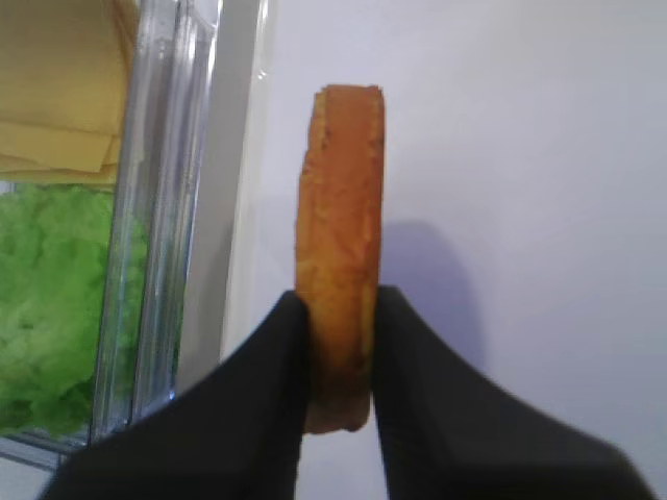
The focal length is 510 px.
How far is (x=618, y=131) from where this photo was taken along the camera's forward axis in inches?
8.37

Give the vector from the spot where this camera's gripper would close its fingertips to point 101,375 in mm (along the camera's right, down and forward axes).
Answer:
(-89, 28, 73)

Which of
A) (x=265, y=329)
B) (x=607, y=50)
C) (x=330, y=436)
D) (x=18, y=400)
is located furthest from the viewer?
(x=330, y=436)

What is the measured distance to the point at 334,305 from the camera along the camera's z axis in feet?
0.339

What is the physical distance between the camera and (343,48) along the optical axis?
24.2 centimetres

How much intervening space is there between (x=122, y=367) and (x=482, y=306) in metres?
0.152

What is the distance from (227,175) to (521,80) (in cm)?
14.0

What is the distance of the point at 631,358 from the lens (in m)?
0.209

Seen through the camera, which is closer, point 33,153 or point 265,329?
point 265,329

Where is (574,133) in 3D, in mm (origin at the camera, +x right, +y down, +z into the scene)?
(101, -39, 217)

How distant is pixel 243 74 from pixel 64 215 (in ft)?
0.358

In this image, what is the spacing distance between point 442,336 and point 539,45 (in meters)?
0.133

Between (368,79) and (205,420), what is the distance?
20.0 centimetres

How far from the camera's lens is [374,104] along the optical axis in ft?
0.387

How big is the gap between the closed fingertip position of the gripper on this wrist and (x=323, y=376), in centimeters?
1.3

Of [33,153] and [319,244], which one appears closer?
[319,244]

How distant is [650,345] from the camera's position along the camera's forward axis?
207mm

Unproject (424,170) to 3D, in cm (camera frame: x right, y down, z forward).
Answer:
(4.1, -2.5, 23.2)

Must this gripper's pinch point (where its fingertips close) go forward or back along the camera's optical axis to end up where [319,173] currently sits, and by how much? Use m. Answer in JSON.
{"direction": "back", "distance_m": 0.018}

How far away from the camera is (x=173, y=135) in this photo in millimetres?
227

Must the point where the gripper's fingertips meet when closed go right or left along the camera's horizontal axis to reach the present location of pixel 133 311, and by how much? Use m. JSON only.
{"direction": "left", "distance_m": 0.083}

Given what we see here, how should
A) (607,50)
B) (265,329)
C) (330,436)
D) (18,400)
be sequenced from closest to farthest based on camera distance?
(265,329) → (18,400) → (607,50) → (330,436)

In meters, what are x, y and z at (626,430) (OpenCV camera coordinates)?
(0.118, 0.083, 0.208)

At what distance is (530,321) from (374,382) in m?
0.130

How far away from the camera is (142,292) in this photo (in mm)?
213

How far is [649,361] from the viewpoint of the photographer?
0.207 m

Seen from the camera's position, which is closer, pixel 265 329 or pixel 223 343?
pixel 265 329
